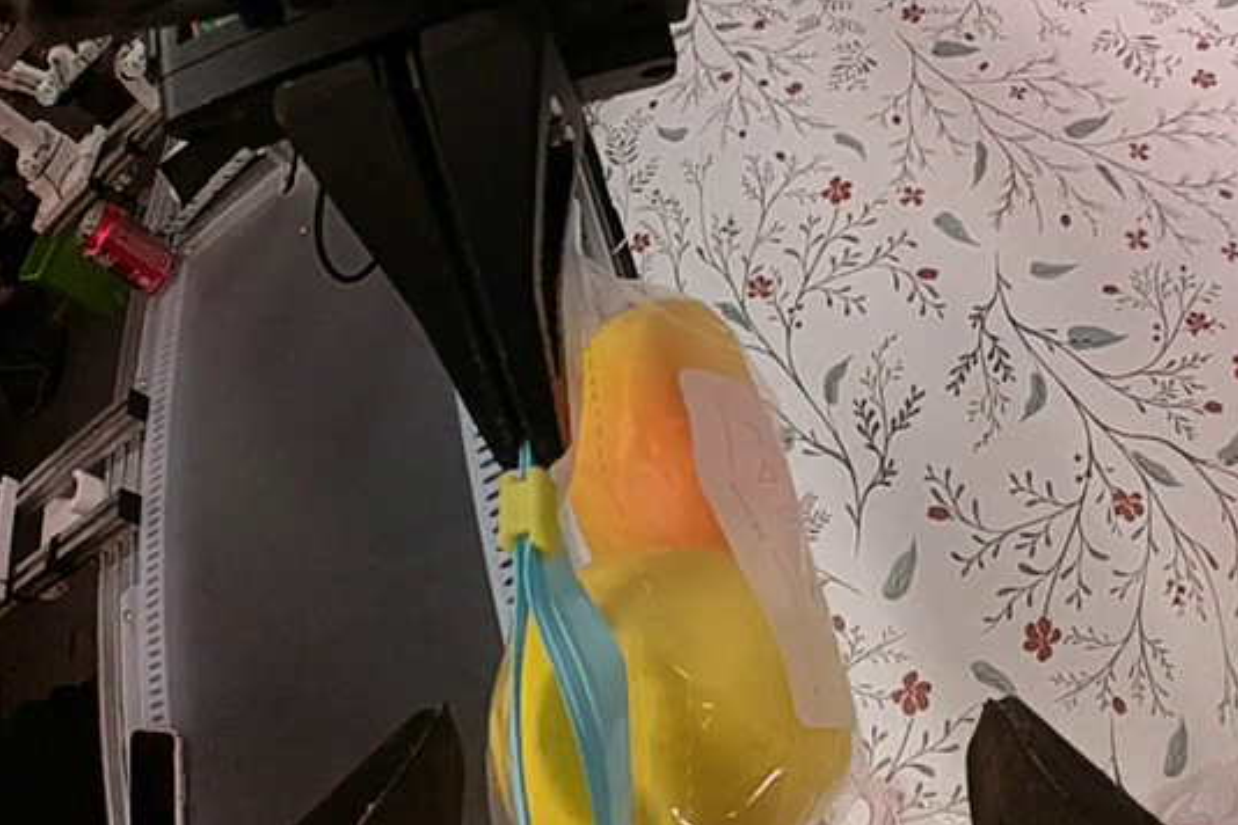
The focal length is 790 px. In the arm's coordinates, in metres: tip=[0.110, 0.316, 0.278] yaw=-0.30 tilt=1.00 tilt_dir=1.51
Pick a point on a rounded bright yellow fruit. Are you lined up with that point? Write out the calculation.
Rounded bright yellow fruit: pixel (731, 775)
Spot straight below the gripper: (793, 746)
Error right in the image: about -0.011 m
Error up in the image: about -0.005 m
Image right, in the arm's axes = (cos(yaw), sin(yaw)) = (cos(-0.30), sin(-0.30)) = (0.955, -0.296)
Image up, in the arm's axes = (-sin(yaw), cos(yaw)) = (0.296, 0.955)
Move = error right * image right + error up * image up = -0.011 * (0.955, -0.296) + (-0.005) * (0.296, 0.955) = (-0.012, -0.002) m
Goal = tip + move = (0.110, 0.316) + (-0.012, -0.002) = (0.098, 0.314) m
Distance to move = sqrt((-0.012)^2 + (-0.002)^2) = 0.012 m
Lined up (within 0.02 m)? 0.012 < 0.02, so yes
